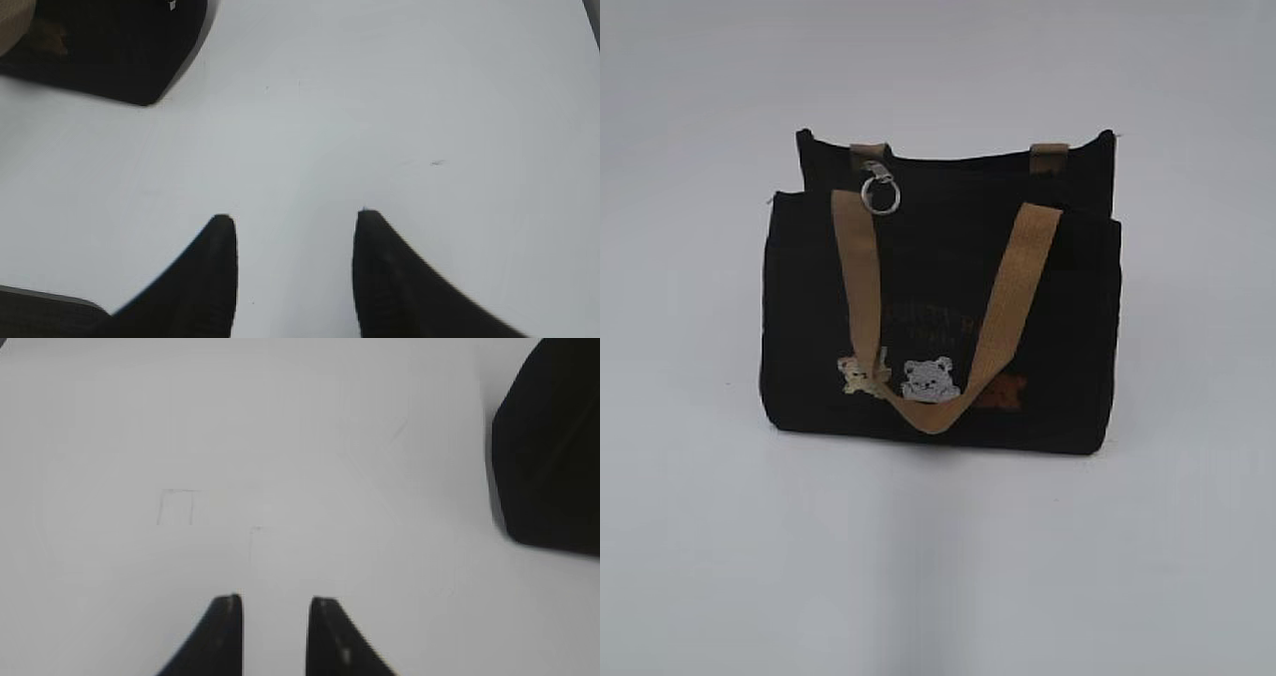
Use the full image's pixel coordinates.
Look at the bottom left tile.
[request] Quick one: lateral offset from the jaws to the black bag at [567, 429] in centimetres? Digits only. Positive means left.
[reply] -16.6
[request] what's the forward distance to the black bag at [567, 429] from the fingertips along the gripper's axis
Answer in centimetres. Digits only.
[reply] 20.6
